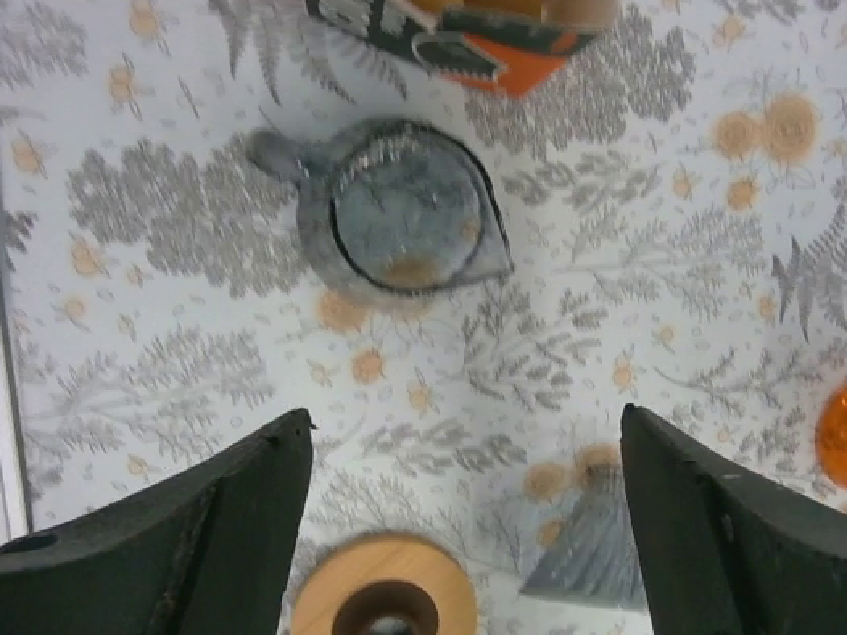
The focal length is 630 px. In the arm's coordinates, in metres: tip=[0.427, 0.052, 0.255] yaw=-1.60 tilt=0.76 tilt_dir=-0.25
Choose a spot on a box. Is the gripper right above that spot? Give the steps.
Box: at (508, 44)
Spot straight below the gripper: (389, 324)
Error right in the picture ≈ 0.049 m
Error up in the picture ≈ 0.135 m
Picture right, in the arm's axes = (cos(yaw), sin(yaw)) = (cos(-1.60), sin(-1.60)) = (-0.029, -1.000)
Picture up, in the arm's axes = (-sin(yaw), cos(yaw)) = (1.000, -0.029)
Move = error right · picture right + error up · picture up = 0.049 · (-0.029, -1.000) + 0.135 · (1.000, -0.029) = (0.134, -0.053) m
Target = tip + move = (0.427, 0.052) + (0.134, -0.053) = (0.561, -0.001) m
Distance to move = √(0.134² + (-0.053)²) = 0.144 m
Lined up (within 0.02 m)? 0.144 ≥ 0.02, so no
